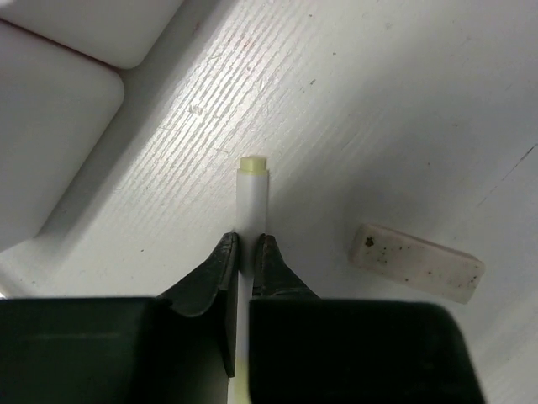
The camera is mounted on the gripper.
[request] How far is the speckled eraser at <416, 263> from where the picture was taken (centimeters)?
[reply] Estimated at 14.0 cm.
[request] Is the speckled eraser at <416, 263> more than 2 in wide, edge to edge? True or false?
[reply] False
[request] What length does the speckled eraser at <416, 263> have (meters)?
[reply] It measures roughly 0.057 m.
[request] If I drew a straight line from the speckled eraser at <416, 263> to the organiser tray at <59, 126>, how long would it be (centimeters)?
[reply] Best guess: 14.7 cm.
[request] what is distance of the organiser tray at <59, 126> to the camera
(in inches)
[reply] It's 4.3 in away.
